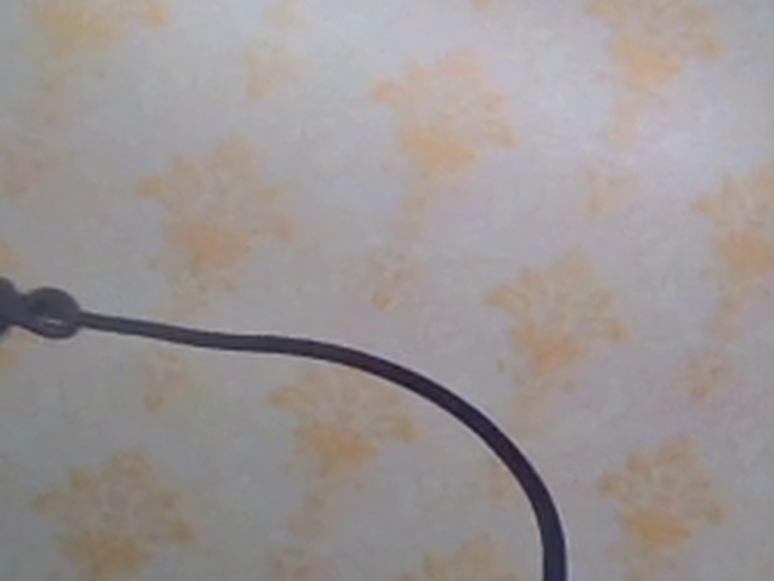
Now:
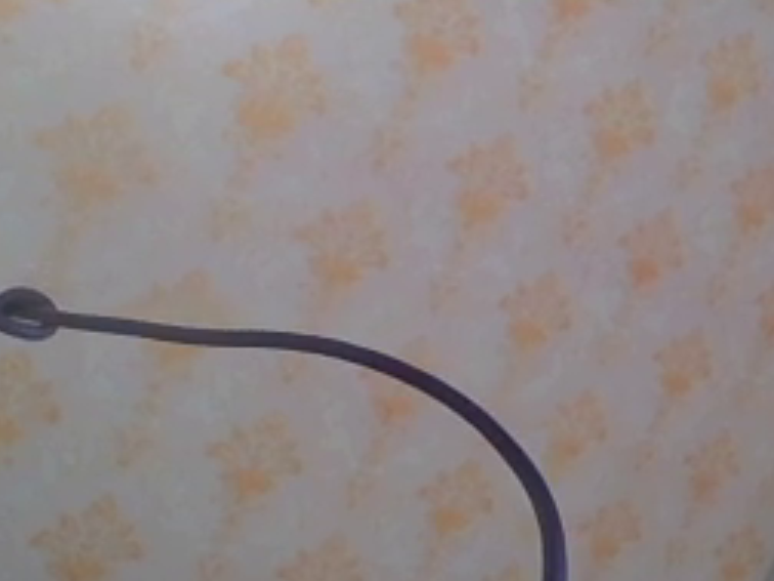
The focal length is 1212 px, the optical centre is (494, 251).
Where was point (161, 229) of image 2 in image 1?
[730, 569]
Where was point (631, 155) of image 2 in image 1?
out of view
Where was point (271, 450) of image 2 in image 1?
out of view
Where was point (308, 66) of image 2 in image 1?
out of view
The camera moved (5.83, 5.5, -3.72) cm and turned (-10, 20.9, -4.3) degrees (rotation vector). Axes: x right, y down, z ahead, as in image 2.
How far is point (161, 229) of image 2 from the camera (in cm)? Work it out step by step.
In image 1: (730, 569)
Lens distortion: small
Without the rotation = (730, 569) rotated by (10, -20.9, 4.3) degrees = (266, 348)
Disparity in y = 348 - 229 = 119 px
Pixels from centre = 348 - 251 = 97 px
Depth = (focal length * move down - pixels from centre * move ahead) / disparity = (1212 * 5.5 - 97 * (-3.72)) / 119 = (6666 - (-360.84)) / 119 = 7026.84 / 119 = 59.0 cm
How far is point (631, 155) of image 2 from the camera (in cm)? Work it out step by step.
In image 1: out of view, so can't triangulate
Depth ~ 74.2 cm
